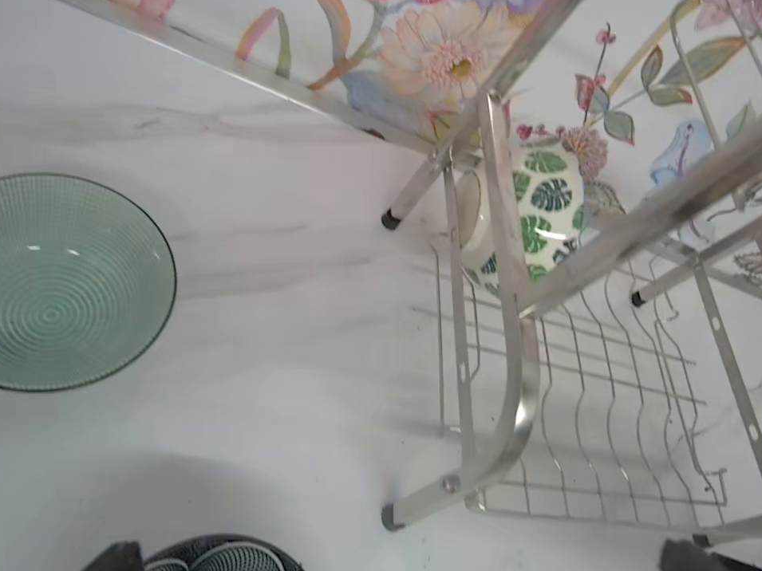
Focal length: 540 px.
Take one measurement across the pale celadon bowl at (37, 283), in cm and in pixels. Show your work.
Physical size ~ 10.7 cm
Edge pixels: (38, 172), (38, 391)
Size in the image = 391 - 172 = 219 px
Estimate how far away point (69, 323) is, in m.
0.30
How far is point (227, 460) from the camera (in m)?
0.32
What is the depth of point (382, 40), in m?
0.50
